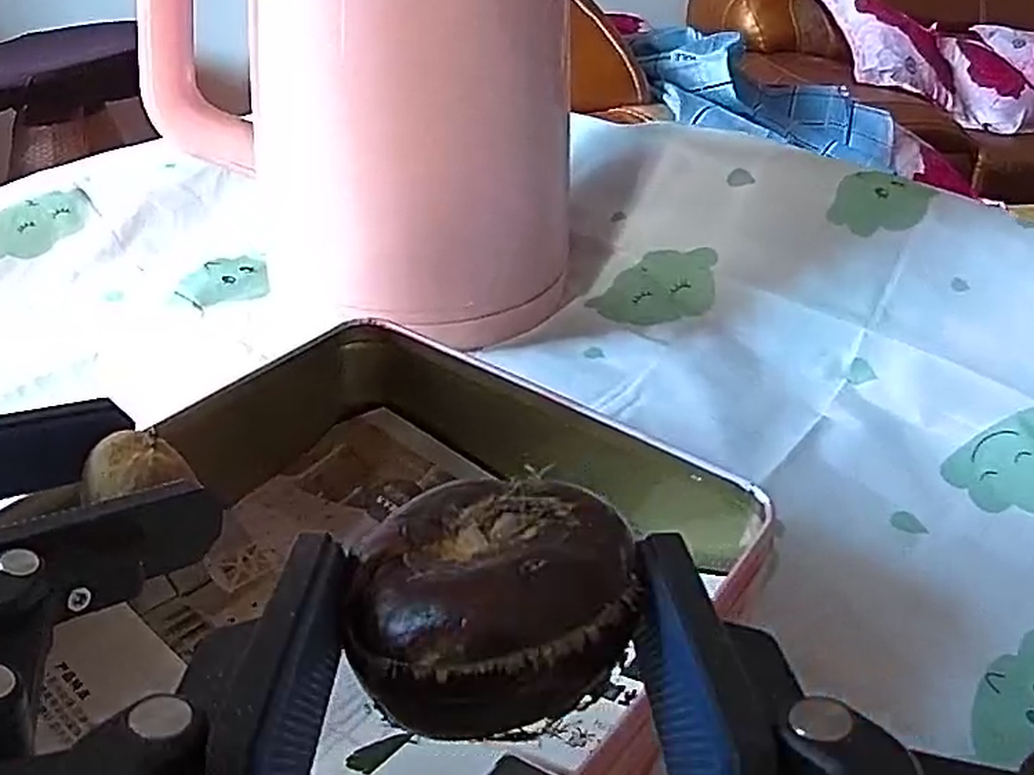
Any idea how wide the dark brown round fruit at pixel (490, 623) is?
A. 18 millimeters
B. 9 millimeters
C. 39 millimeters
C. 39 millimeters
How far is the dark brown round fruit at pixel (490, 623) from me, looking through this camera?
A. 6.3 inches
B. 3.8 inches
B. 3.8 inches
